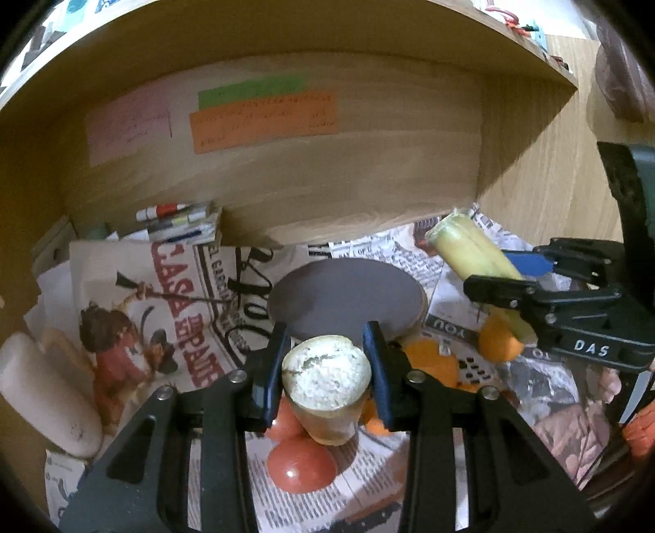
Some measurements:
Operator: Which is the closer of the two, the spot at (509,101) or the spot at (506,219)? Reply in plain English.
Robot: The nearer one is the spot at (509,101).
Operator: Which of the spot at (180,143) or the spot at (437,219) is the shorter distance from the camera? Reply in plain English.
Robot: It looks like the spot at (180,143) is nearer.
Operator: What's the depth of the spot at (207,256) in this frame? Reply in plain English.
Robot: It's roughly 10.0 inches from the lens.
